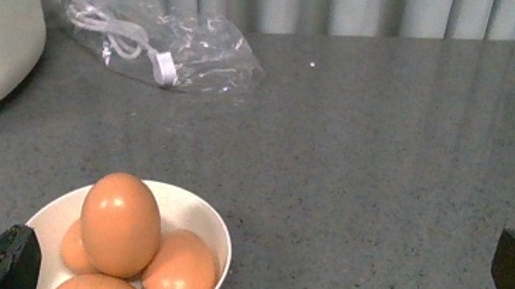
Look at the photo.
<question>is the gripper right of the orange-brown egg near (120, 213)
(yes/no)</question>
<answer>Yes</answer>
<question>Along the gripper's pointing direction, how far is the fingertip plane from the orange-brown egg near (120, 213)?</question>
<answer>14.8 centimetres</answer>
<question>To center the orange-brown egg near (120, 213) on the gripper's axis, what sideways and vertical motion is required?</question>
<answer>5.4 centimetres to the left, 11.6 centimetres down</answer>
